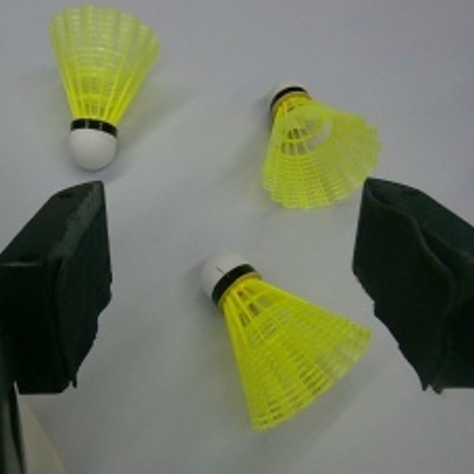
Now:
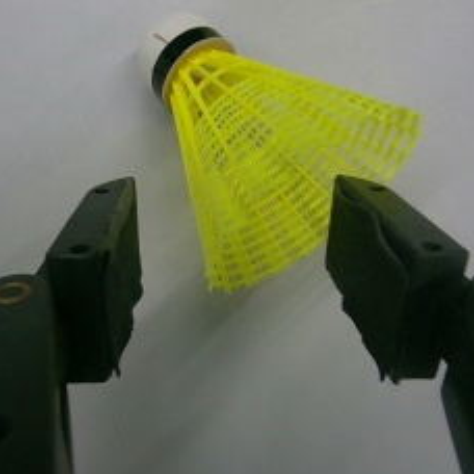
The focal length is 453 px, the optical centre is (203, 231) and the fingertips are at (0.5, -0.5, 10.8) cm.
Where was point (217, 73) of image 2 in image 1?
[256, 296]
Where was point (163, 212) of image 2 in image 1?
[213, 375]
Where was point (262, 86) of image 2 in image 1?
[285, 308]
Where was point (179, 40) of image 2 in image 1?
[232, 272]
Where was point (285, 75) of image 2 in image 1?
[301, 303]
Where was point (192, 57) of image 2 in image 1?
[239, 282]
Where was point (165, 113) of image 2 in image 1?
[213, 309]
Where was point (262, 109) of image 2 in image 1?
[289, 326]
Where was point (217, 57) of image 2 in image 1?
[254, 283]
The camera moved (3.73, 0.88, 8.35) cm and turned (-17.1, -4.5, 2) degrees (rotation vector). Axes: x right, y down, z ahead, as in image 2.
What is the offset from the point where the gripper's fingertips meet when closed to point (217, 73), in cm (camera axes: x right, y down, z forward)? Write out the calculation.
In image 1: (256, 296)
Lens distortion: small
Corrected for the turn = (256, 296) rotated by (17.1, 4.5, -2) degrees = (293, 157)
Parallax in y = 157 - 73 = 84 px
Pixels from centre = 157 - 231 = -74 px
Depth = (focal length * move down - pixels from centre * move ahead) / parallax = (453 * 0.88 - (-74) * 8.35) / 84 = (398.64 - (-617.9)) / 84 = 1016.54 / 84 = 12.1 cm
Right of the camera = (x - centre x) * depth / focal length = (217 - 203) * 12.1 / 453 = 0.4 cm
Down from the camera = (y - centre y) * depth / focal length = (73 - 231) * 12.1 / 453 = -4.2 cm
From the fingertips = (right, down, depth) - fingertips = (0.4, -4.2, 12.1) - (0.5, -0.5, 10.8) = (-0.1, -3.7, 1.3) cm
Between the fingers? no
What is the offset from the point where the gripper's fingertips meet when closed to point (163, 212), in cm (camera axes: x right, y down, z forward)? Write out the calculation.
In image 1: (213, 375)
Lens distortion: small
Corrected for the turn = (213, 375) rotated by (17.1, 4.5, -2) degrees = (250, 235)
Parallax in x = 250 - 163 = 87 px
Pixels from centre = 250 - 203 = 47 px
Depth = (focal length * move right - pixels from centre * move ahead) / parallax = (453 * 3.73 - 47 * 8.35) / 87 = (1689.69 - 392.45) / 87 = 1297.24 / 87 = 14.9 cm
Right of the camera = (x - centre x) * depth / focal length = (163 - 203) * 14.9 / 453 = -1.3 cm
Down from the camera = (y - centre y) * depth / focal length = (212 - 231) * 14.9 / 453 = -0.6 cm
From the fingertips = (right, down, depth) - fingertips = (-1.3, -0.6, 14.9) - (0.5, -0.5, 10.8) = (-1.8, -0.1, 4.1) cm
Between the fingers? no
